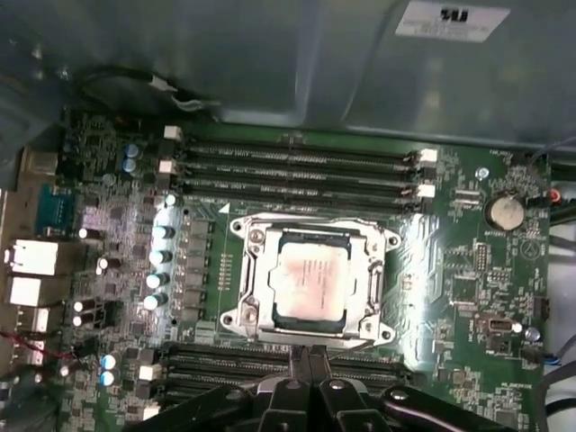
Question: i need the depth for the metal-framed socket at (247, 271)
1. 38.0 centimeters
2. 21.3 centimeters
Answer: 2.

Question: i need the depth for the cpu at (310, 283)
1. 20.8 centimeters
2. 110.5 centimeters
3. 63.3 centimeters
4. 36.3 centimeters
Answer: 1.

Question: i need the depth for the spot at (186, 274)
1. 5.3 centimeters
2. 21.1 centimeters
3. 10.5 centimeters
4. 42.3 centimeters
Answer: 2.

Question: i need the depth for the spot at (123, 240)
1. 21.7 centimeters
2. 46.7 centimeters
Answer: 1.

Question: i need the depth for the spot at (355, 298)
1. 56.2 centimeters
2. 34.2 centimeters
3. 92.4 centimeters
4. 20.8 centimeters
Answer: 4.

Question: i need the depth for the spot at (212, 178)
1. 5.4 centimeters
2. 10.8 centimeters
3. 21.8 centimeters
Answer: 3.

